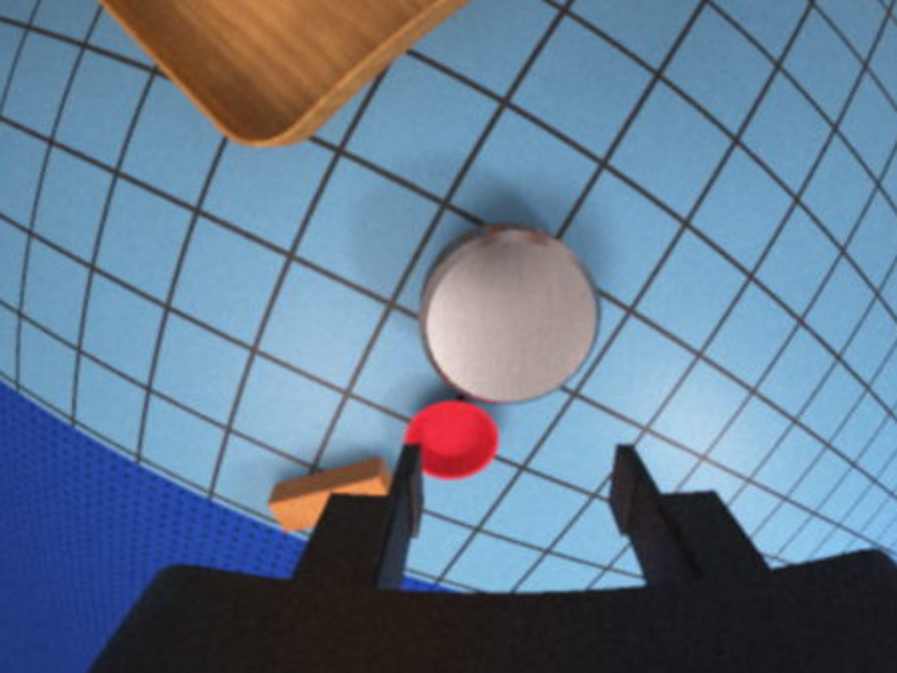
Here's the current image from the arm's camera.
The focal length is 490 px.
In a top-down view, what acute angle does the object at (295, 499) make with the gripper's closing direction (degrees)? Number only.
16
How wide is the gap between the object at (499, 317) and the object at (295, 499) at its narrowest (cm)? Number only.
7.2
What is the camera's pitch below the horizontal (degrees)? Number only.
69
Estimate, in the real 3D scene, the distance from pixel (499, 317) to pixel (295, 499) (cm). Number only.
16.1
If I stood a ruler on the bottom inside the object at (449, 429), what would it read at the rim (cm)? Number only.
1.1
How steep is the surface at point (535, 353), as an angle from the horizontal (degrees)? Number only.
0
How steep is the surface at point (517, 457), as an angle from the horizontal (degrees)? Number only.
0
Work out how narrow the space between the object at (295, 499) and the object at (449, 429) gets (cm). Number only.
1.8
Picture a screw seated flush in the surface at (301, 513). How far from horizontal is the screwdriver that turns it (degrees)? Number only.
90
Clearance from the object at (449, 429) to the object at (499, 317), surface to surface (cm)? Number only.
1.2
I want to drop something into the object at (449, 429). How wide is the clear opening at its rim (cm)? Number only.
4.7
